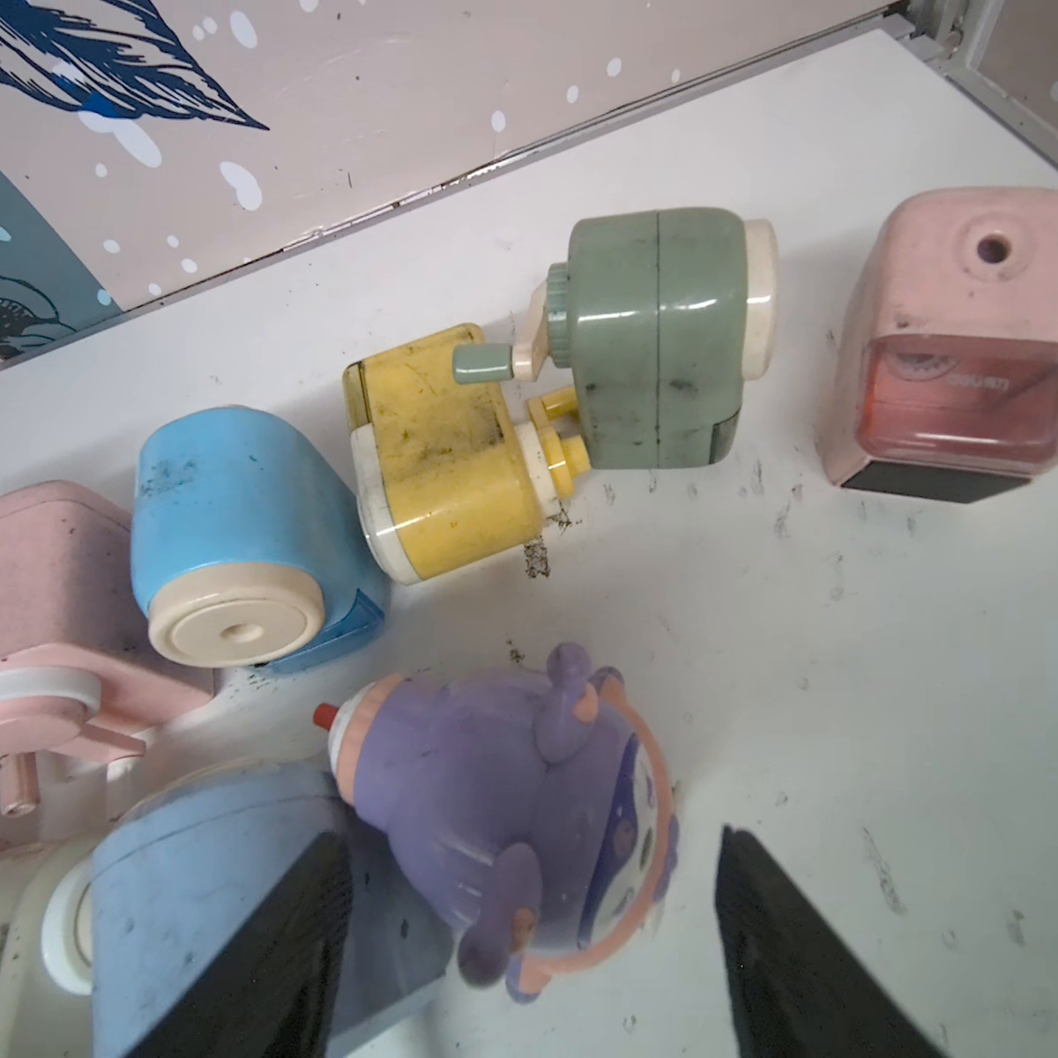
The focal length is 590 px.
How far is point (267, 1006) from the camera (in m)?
0.068
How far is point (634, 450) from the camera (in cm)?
23.0
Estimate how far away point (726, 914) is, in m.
0.089
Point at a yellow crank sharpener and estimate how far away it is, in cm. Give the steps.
Location: (464, 475)
Edges: (426, 337), (500, 551)
Apparent span = sqrt((500 - 426)**2 + (551 - 337)**2) = 226 px
Real span ~ 8.6 cm
Depth = focal length * real span / apparent span = 590 * 8.6 / 226 = 22.5 cm
